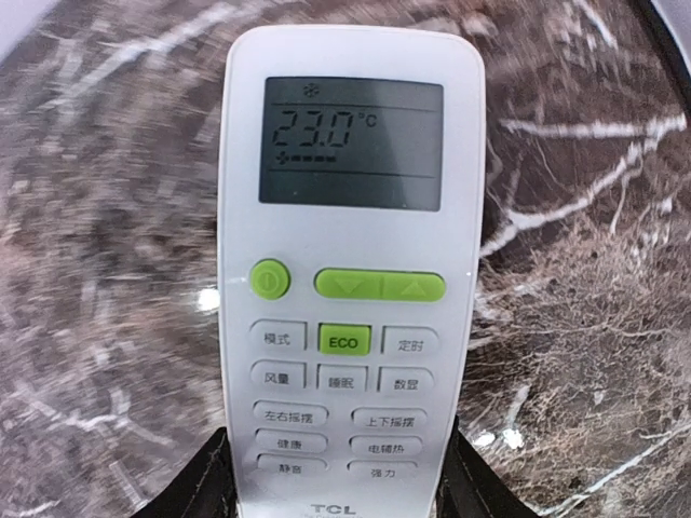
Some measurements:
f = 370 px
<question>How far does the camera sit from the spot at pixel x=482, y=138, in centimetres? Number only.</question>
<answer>7.0</answer>
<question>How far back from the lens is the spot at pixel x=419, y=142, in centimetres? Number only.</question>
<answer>7.0</answer>
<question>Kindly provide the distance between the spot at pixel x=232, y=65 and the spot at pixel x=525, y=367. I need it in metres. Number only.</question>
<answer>0.172</answer>
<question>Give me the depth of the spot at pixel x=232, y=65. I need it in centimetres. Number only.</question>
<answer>6.8</answer>
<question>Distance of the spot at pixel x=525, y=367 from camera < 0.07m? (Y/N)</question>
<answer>N</answer>
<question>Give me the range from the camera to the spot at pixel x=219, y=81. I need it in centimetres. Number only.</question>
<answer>18.4</answer>
